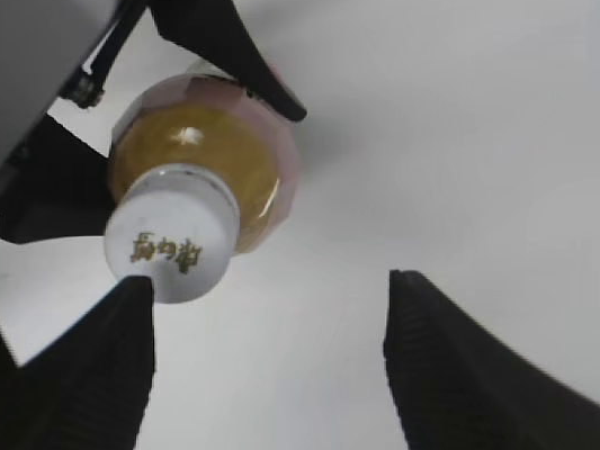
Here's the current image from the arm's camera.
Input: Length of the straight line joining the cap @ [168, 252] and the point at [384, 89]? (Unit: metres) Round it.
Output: Straight-line distance, the cap @ [168, 252] to the point at [384, 89]: 0.26 m.
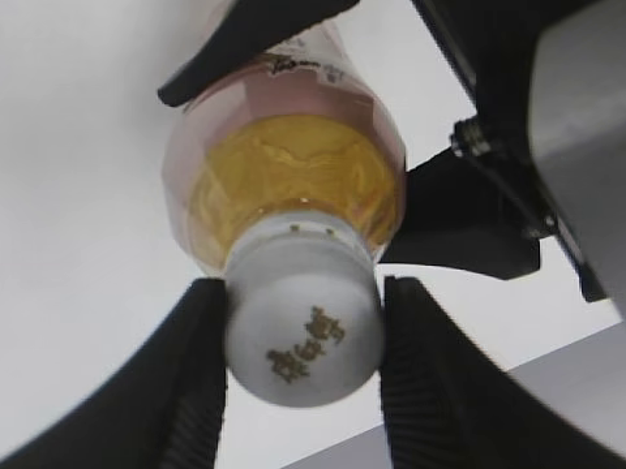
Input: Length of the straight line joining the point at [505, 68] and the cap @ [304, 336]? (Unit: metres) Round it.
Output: Straight-line distance, the point at [505, 68] to the cap @ [304, 336]: 0.07 m.
